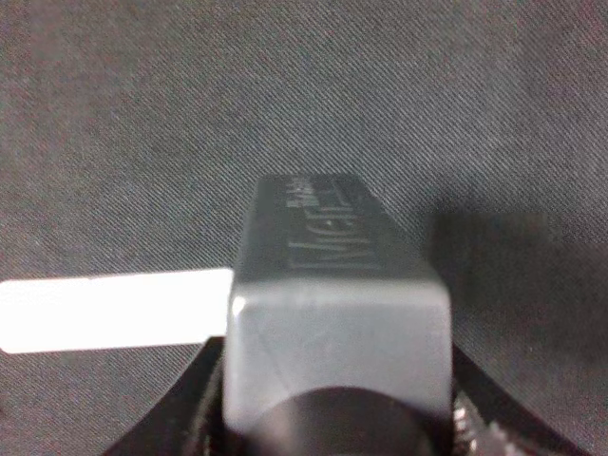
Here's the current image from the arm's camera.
1. Which is nearer to us in this shot, the spot at pixel 293,124 or the grey bottle at 337,286?
grey bottle at 337,286
2. Is the spot at pixel 408,145 further away from the camera than the case at 328,332?
yes
3. For the spot at pixel 291,333 and the spot at pixel 474,279, which is farther from the camera?
spot at pixel 474,279
4. If I'm looking through this camera, how far away is the spot at pixel 370,288? In cm, please. No need to be exact. Number only.
9
5. Report the point-to-point distance between the grey bottle at 337,286 and the spot at pixel 291,333. In cm, please. No need to be exact. Number only.
1
6. please estimate depth for the spot at pixel 279,166
In cm, please. No need to be exact. Number only.
28
7. Guess how far the spot at pixel 581,181 is from the lens. In cm, please. No need to be exact. Number only.
27
